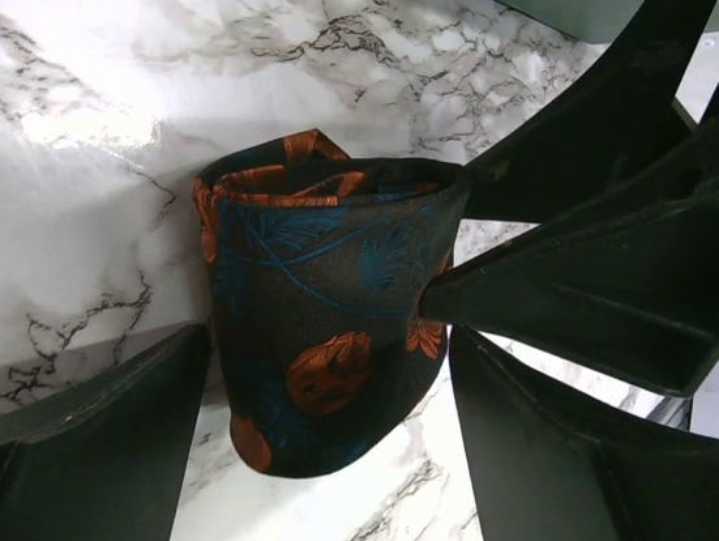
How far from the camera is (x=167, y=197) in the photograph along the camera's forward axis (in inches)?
5.52

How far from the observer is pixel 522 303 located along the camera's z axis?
15.1 centimetres

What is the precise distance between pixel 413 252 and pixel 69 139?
3.46 inches

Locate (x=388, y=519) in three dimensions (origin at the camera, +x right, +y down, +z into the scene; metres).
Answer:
(0.013, 0.116, 0.238)

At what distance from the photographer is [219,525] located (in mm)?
167

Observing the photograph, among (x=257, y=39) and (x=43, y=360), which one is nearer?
(x=43, y=360)

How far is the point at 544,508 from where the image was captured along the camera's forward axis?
0.259 feet

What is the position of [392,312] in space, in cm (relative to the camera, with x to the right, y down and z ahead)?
(0.8, 1.1, 13.3)

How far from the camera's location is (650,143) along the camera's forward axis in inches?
7.09

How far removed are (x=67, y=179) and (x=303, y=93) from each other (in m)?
0.081

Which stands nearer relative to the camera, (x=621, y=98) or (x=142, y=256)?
(x=142, y=256)

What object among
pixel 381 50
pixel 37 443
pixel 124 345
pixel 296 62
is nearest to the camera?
pixel 37 443

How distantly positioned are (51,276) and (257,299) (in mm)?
51

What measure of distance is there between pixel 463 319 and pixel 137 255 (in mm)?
95

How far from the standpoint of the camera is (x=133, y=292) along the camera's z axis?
13.7 centimetres

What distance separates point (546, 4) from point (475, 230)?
0.367 ft

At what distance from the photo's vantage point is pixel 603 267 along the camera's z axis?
0.138 metres

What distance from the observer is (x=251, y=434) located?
136 millimetres

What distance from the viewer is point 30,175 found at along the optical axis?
4.54 inches

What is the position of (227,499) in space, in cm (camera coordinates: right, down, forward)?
(-4.4, 7.7, 16.9)

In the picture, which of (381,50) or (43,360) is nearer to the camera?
(43,360)

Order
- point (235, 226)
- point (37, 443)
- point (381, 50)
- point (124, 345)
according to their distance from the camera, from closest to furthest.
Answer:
point (37, 443)
point (235, 226)
point (124, 345)
point (381, 50)

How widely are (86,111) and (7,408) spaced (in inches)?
2.90
